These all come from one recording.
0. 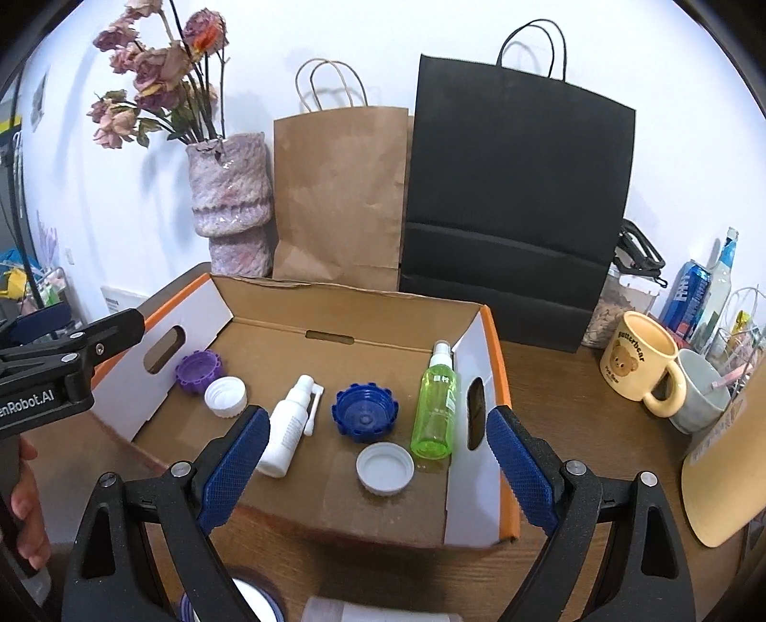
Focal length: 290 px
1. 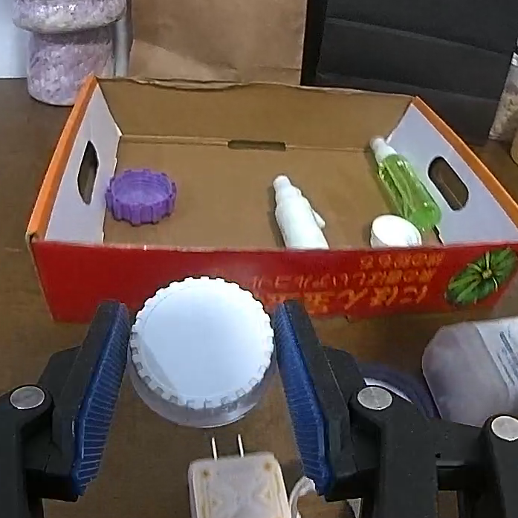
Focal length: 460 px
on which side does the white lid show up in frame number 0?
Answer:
Left
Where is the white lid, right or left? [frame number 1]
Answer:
Right
